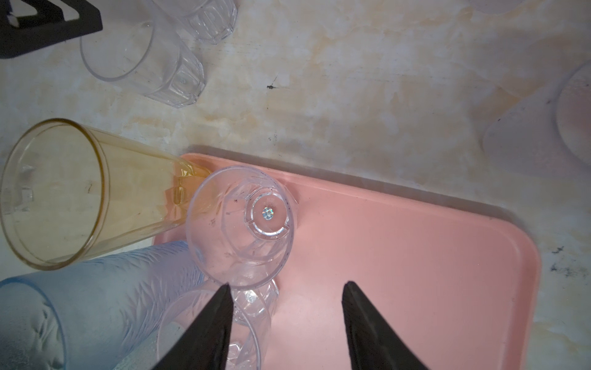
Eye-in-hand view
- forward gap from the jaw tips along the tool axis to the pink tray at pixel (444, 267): 7.7 centimetres
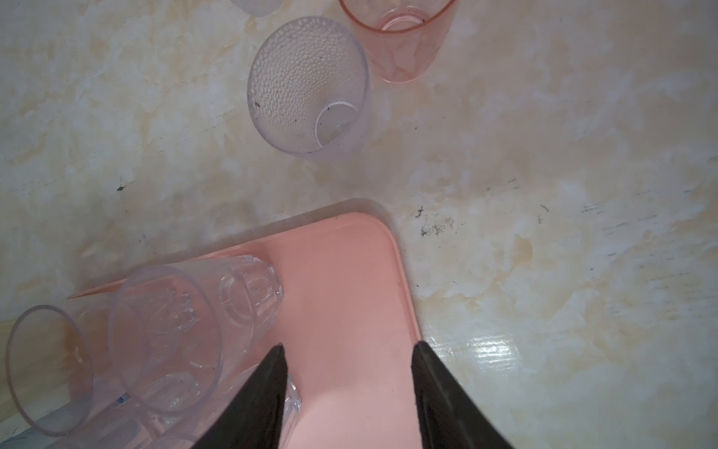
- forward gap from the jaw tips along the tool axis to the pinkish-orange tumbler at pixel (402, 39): 10.0 centimetres
